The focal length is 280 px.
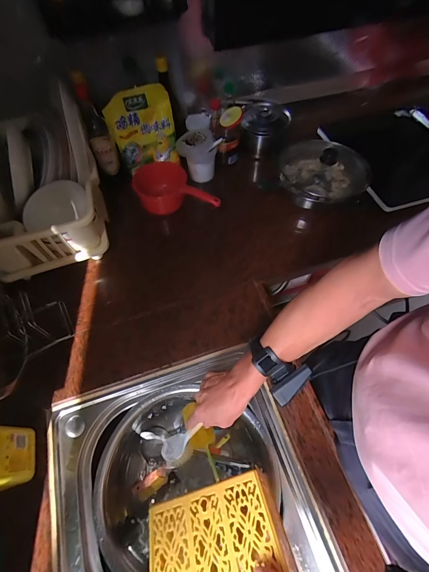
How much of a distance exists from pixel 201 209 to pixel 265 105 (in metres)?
0.422

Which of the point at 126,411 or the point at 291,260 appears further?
the point at 291,260

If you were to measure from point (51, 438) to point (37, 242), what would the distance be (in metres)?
0.385

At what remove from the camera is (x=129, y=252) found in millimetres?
729

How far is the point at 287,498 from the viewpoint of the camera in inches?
19.38

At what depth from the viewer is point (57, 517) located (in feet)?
1.534

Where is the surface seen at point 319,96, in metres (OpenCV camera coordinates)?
(0.360, -0.651, 0.965)

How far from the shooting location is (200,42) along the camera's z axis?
2.700 ft

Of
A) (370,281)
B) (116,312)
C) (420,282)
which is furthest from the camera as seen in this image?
(116,312)

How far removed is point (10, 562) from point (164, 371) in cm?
35.3

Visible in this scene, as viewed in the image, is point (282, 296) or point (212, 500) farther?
point (282, 296)

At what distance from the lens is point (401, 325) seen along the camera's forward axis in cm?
38.5

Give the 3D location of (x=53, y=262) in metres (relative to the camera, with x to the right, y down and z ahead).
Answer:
(-0.376, -0.054, 0.657)

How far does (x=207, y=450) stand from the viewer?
1.850ft

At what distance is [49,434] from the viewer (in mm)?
528

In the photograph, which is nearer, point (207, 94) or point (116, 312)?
point (116, 312)

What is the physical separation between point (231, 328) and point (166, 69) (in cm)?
71.6

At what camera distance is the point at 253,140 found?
33.39 inches

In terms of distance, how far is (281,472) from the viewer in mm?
508

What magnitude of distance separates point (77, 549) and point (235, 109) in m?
1.026

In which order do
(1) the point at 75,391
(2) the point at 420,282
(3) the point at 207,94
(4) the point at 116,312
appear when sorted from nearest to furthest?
(2) the point at 420,282 < (1) the point at 75,391 < (4) the point at 116,312 < (3) the point at 207,94

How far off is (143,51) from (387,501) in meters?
0.972

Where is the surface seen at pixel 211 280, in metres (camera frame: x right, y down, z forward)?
(-0.008, -0.013, 0.667)
